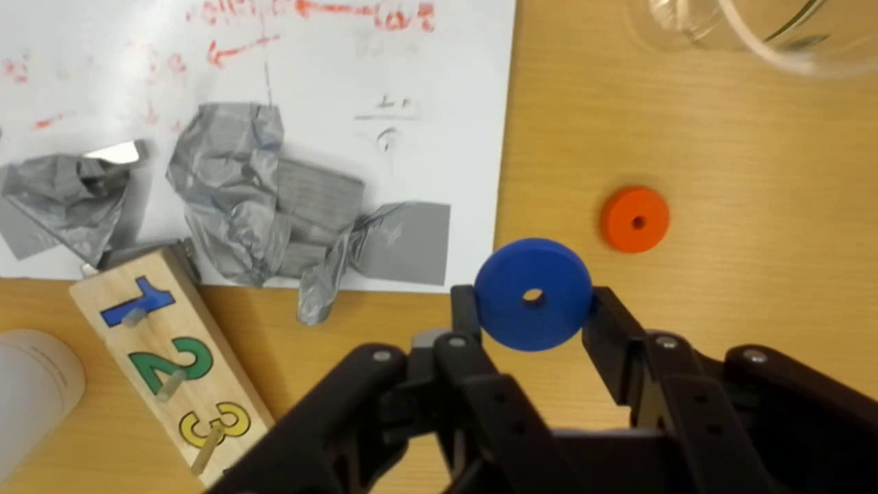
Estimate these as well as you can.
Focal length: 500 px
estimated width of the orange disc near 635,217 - 1.4 inches
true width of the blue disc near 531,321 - 1.4 inches
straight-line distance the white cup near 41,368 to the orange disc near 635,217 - 13.2 inches
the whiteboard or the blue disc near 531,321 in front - the blue disc
